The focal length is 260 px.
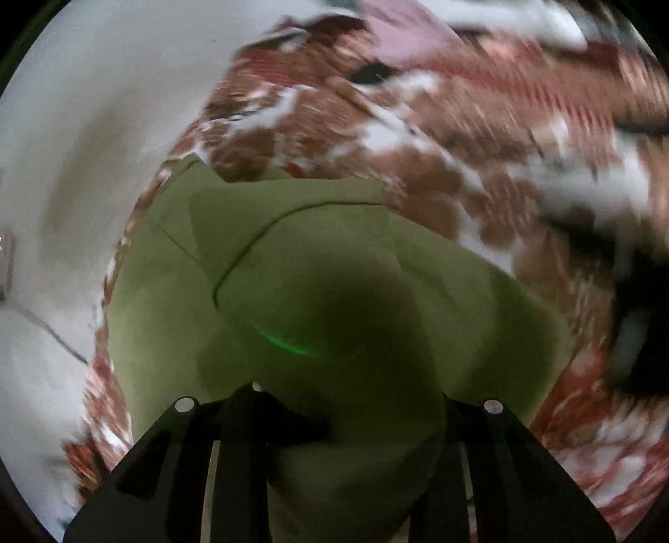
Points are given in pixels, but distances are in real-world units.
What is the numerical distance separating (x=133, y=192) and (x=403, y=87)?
2.069ft

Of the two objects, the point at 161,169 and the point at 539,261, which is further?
the point at 161,169

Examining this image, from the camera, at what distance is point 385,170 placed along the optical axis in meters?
0.273

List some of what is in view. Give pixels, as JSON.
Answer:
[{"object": "olive-green garment", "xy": [335, 272]}]

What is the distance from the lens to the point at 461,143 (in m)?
0.240

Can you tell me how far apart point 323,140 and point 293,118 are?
11.3 centimetres

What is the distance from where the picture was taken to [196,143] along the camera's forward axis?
459 mm

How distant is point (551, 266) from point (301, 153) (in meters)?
0.353

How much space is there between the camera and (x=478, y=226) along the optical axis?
0.201 m

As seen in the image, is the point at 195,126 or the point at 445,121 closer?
the point at 445,121

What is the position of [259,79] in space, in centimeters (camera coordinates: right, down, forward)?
(-18.8, -46.1, 45.0)

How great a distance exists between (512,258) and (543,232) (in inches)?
1.62

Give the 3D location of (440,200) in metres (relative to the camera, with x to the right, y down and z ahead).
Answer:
(0.097, -0.073, 0.227)

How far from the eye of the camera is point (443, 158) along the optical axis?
0.243 metres

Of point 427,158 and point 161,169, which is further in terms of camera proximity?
point 161,169

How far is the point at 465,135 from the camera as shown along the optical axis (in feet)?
0.798

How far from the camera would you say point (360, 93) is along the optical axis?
14.24 inches

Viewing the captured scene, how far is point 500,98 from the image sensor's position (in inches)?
9.26
